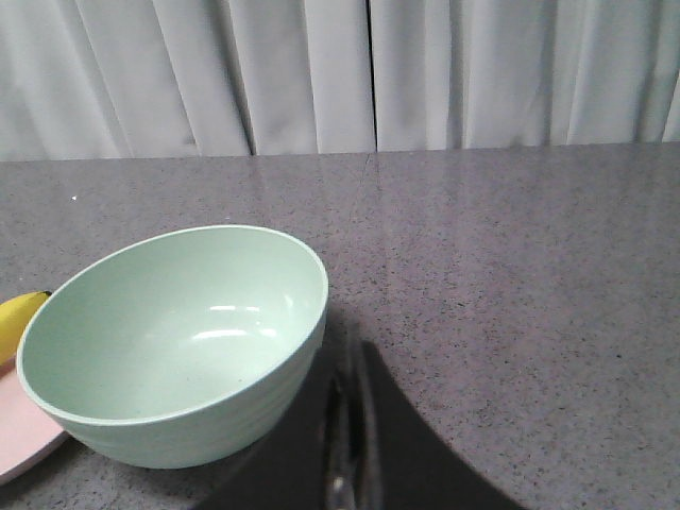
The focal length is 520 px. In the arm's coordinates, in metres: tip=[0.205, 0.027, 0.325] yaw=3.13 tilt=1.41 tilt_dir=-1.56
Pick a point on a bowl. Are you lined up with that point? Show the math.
Bowl: at (170, 340)
Where the gripper would land, going straight down: below the image
Gap right in the image ≈ -0.165 m
Gap up in the image ≈ 0.246 m
Image right, in the arm's axes = (cos(yaw), sin(yaw)) = (cos(3.13), sin(3.13)) = (-1.000, 0.012)
Image up, in the arm's axes = (-sin(yaw), cos(yaw)) = (-0.012, -1.000)
Move = gap right × image right + gap up × image up = -0.165 × (-1.000, 0.012) + 0.246 × (-0.012, -1.000) = (0.162, -0.248) m
Target = tip + move = (0.205, 0.027) + (0.162, -0.248) = (0.367, -0.221) m
Length of the move = √(0.162² + (-0.248)²) = 0.296 m
Lined up (within 0.02 m)? 0.296 ≥ 0.02, so no
